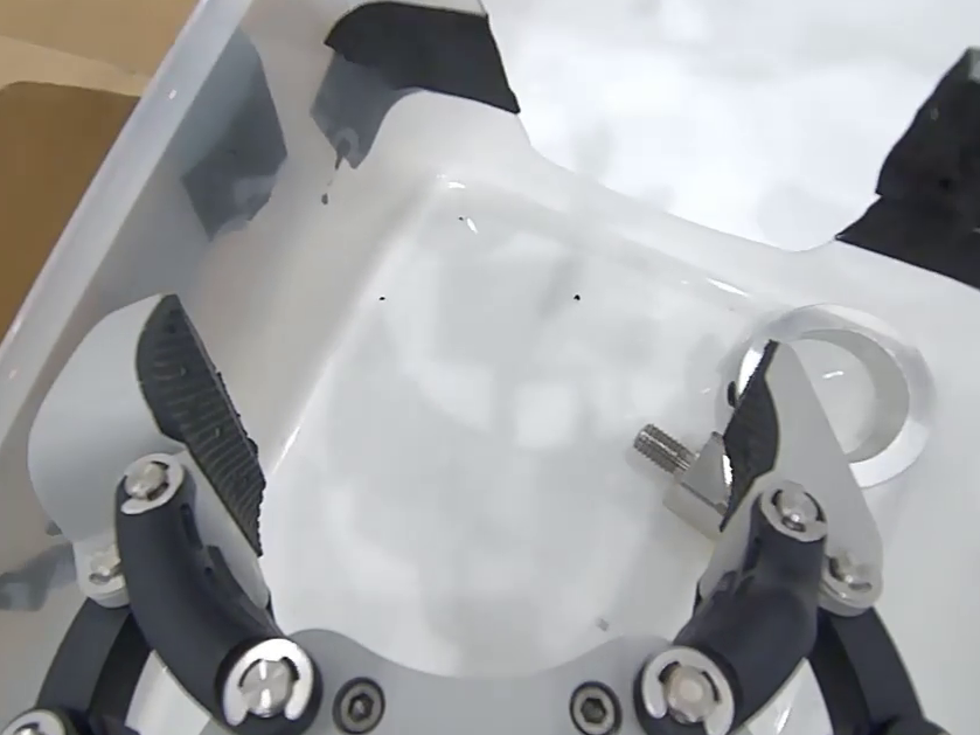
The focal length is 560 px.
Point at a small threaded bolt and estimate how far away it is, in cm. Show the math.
Location: (651, 441)
Opposite edges: (637, 432), (687, 467)
Size in the image = sqrt((687 - 637)**2 + (467 - 432)**2) = 61 px
Real size ~ 1.6 cm
Distance from the camera = focal length * real size / size in the image = 560 * 1.6 / 61 = 14.7 cm
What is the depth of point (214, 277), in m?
0.139
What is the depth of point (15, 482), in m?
0.114
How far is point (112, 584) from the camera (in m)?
0.080
